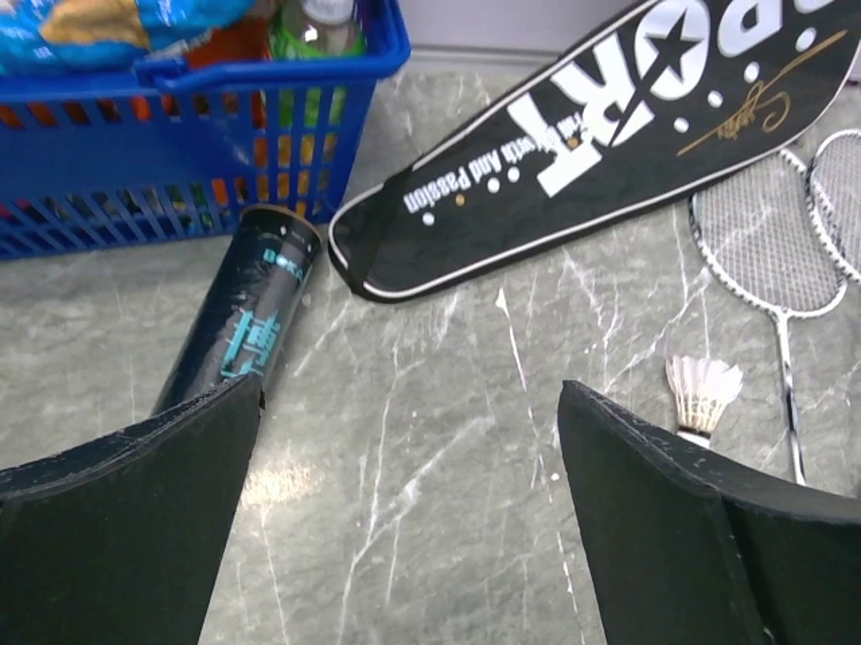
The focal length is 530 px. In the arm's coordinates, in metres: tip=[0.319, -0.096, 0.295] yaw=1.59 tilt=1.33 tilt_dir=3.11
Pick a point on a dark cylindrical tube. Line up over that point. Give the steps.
Dark cylindrical tube: at (246, 312)
Spot straight below the gripper: (347, 504)
Error right in the picture ~ -0.085 m
Error up in the picture ~ 0.119 m
Picture right, in the arm's axes = (cos(yaw), sin(yaw)) = (cos(1.59), sin(1.59)) = (-0.019, 1.000)
Picture up, in the arm's axes = (-sin(yaw), cos(yaw)) = (-1.000, -0.019)
Move = error right * picture right + error up * picture up = -0.085 * (-0.019, 1.000) + 0.119 * (-1.000, -0.019) = (-0.117, -0.087) m
New position = tip + move = (0.319, -0.096) + (-0.117, -0.087) = (0.202, -0.183) m
Distance to move = sqrt((-0.117)**2 + (-0.087)**2) = 0.146 m
Lined up before the move (within 0.02 m)? 0.146 >= 0.02, so no
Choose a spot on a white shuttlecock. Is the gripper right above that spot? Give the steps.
White shuttlecock: at (704, 383)
Spot straight below the gripper: (347, 504)
Error right in the picture ~ 0.289 m
Error up in the picture ~ 0.101 m
Picture right, in the arm's axes = (cos(yaw), sin(yaw)) = (cos(1.59), sin(1.59)) = (-0.019, 1.000)
Picture up, in the arm's axes = (-sin(yaw), cos(yaw)) = (-1.000, -0.019)
Move = error right * picture right + error up * picture up = 0.289 * (-0.019, 1.000) + 0.101 * (-1.000, -0.019) = (-0.106, 0.287) m
New position = tip + move = (0.319, -0.096) + (-0.106, 0.287) = (0.213, 0.191) m
Distance to move = sqrt((-0.106)**2 + 0.287**2) = 0.306 m
Lined up (within 0.02 m)? 0.306 >= 0.02, so no
